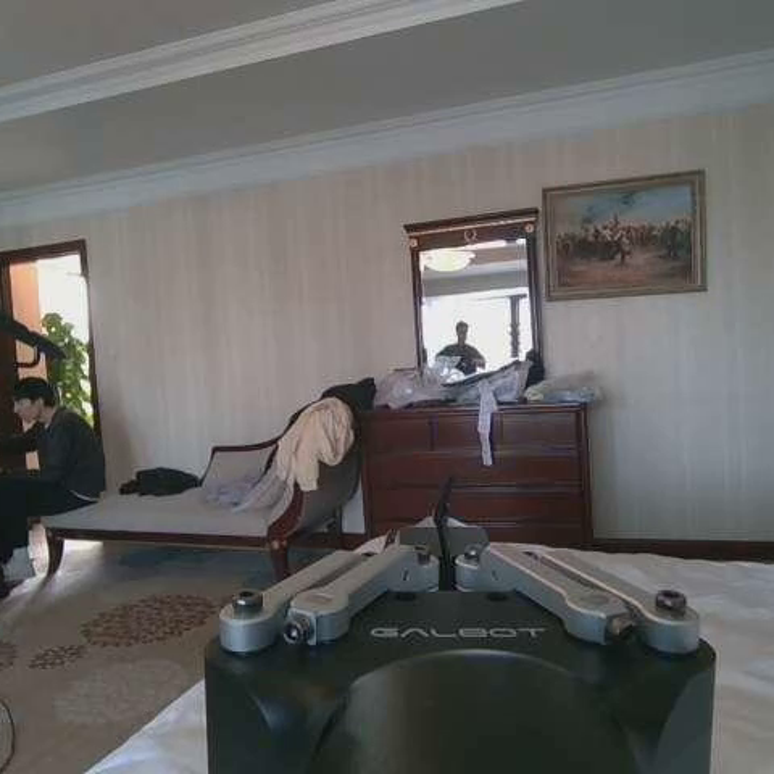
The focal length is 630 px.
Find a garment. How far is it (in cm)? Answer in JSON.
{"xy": [66, 447], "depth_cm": 362.6}
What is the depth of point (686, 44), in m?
2.924
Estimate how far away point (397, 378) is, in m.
3.346
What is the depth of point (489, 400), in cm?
307.6
